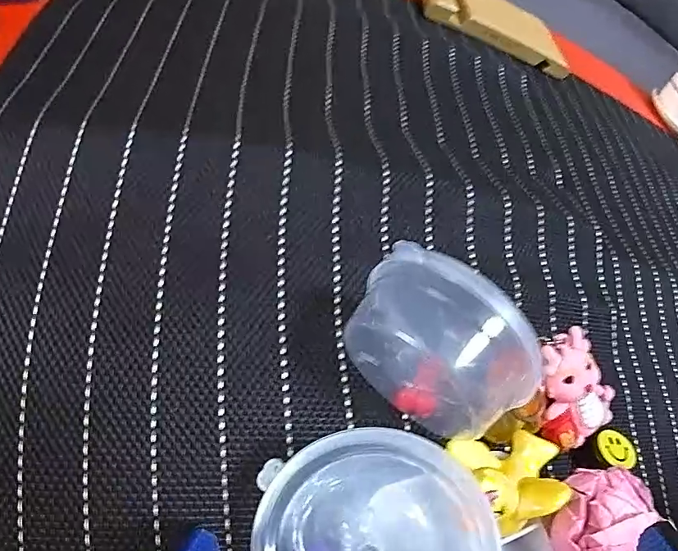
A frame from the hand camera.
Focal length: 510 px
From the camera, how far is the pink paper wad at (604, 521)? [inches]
Approx. 4.8 in
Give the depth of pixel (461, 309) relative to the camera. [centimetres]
Approx. 12.2 cm
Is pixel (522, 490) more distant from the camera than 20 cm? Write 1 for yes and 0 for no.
0
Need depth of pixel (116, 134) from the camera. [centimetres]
Approx. 17.3 cm
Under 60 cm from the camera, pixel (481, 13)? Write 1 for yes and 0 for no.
1
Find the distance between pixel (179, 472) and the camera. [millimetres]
Approx. 126 mm
